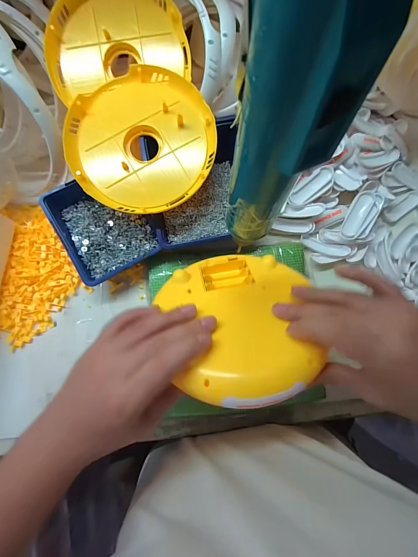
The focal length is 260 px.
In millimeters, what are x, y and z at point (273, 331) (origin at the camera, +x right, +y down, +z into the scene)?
(57, 47, 234)

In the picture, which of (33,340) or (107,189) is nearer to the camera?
(107,189)

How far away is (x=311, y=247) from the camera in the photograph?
0.399m

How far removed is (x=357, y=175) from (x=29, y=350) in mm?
545

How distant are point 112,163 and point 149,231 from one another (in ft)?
0.315

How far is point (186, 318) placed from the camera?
0.239m

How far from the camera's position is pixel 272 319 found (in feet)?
0.792

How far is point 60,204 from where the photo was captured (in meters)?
0.369

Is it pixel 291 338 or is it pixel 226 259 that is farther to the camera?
pixel 226 259

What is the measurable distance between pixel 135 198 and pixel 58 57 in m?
0.221

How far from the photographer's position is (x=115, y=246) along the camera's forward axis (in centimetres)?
36.9

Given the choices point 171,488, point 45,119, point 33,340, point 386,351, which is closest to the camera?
point 386,351

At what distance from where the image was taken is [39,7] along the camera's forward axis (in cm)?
34.2

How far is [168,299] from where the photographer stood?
10.64 inches

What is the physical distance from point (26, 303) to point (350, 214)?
1.580 ft

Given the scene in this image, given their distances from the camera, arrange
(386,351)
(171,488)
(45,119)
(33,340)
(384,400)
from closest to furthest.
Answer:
(386,351), (384,400), (171,488), (45,119), (33,340)

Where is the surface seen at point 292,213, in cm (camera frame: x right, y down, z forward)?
(12.3, -9.5, 38.9)

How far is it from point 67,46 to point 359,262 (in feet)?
1.654

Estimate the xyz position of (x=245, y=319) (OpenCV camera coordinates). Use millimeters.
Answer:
(34, 38, 246)

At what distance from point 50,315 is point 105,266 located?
0.365ft

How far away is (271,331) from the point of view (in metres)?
0.234

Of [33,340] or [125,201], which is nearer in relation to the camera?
[125,201]

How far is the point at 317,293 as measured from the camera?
24.0 cm
